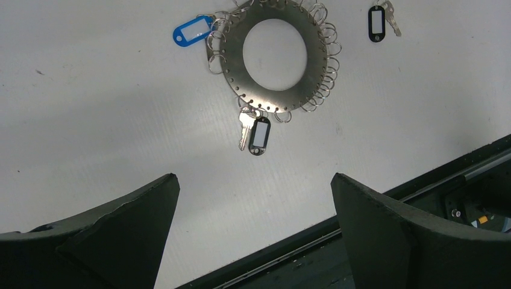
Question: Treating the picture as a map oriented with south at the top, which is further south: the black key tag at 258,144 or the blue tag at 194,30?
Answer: The blue tag

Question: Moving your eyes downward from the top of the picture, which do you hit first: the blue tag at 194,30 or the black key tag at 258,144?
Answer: The blue tag

